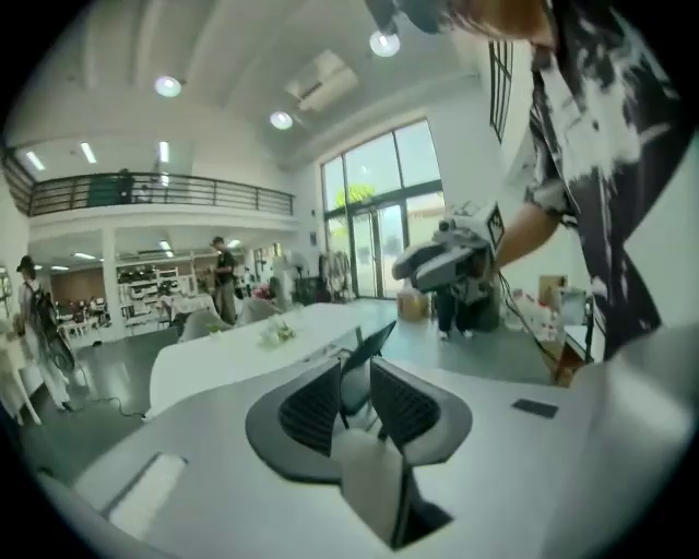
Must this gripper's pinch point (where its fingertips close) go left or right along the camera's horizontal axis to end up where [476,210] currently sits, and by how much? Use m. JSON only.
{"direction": "right", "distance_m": 0.192}

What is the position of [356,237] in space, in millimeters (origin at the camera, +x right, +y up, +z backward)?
(137, 1224, -4883)

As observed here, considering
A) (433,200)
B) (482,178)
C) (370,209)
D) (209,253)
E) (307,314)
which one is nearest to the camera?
(307,314)

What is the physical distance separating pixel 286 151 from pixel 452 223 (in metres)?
7.34

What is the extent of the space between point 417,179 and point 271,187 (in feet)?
15.44

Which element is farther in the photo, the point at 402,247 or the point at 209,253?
the point at 209,253

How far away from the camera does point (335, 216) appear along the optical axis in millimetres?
5127

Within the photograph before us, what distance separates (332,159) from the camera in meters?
4.87

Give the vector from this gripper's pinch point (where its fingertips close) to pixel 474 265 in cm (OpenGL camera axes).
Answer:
(16.8, 7.1, -9.5)

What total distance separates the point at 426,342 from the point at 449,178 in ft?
11.06

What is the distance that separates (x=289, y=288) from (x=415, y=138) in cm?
609.2

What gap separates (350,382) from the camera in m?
0.90

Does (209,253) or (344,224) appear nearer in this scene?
(344,224)

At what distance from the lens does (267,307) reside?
5.438 ft

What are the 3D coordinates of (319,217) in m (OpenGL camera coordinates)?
(-1.083, 2.004, -5.247)

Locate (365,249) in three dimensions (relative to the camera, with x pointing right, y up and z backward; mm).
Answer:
(388, 835, -4765)

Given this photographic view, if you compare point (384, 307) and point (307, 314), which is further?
point (384, 307)

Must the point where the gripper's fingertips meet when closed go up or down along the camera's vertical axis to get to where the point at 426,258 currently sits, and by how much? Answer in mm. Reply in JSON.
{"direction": "up", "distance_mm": 87}

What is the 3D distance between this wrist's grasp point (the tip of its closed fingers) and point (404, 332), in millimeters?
2909

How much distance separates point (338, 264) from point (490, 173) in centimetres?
437.9

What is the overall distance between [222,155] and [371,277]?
6136 mm

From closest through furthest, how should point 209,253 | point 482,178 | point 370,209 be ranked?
point 482,178 < point 370,209 < point 209,253

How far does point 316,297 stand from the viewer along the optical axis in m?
5.36

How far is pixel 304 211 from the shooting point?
554.2 centimetres

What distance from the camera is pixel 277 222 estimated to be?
5128mm

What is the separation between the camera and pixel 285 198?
5.45 metres

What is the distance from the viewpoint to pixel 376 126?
354.7 centimetres
